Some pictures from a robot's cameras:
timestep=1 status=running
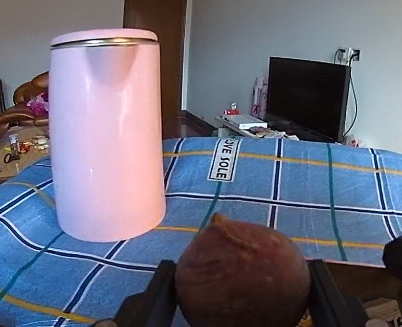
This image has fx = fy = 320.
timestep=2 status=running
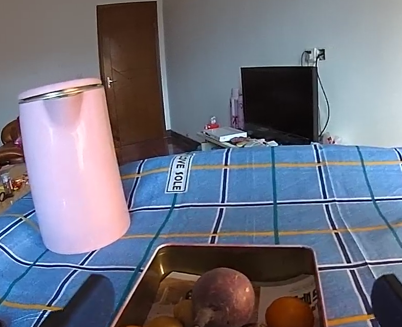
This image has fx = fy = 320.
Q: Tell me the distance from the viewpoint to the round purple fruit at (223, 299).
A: Around 8.2 inches.
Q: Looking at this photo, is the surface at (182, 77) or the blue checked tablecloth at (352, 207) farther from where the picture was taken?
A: The surface at (182, 77).
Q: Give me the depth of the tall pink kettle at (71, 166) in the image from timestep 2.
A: Around 14.1 inches.
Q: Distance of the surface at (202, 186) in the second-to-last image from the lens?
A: Around 16.9 inches.
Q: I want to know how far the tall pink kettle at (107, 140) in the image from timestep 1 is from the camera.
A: Around 11.6 inches.
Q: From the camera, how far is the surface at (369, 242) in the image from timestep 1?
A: Around 12.2 inches.
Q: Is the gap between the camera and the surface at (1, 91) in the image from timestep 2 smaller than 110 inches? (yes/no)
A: No.
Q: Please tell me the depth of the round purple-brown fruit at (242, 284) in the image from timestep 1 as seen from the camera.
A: Around 3.3 inches.
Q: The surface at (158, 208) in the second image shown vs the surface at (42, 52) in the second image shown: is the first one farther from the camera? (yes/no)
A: No.
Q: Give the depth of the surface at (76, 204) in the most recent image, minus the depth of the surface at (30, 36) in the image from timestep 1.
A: -118.6 inches.
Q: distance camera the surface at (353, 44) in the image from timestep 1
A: Around 63.1 inches.
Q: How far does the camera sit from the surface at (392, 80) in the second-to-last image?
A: Around 54.4 inches.
